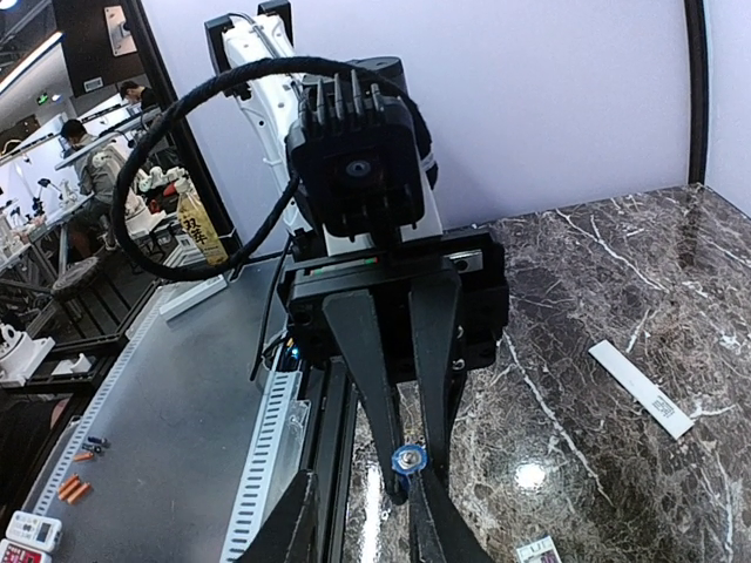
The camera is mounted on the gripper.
* **TCP lateral offset to the dark label at (663,407) (millimeters; count right as positive):** 297
* **TCP approach offset of the dark label at (663,407) (millimeters):** 166
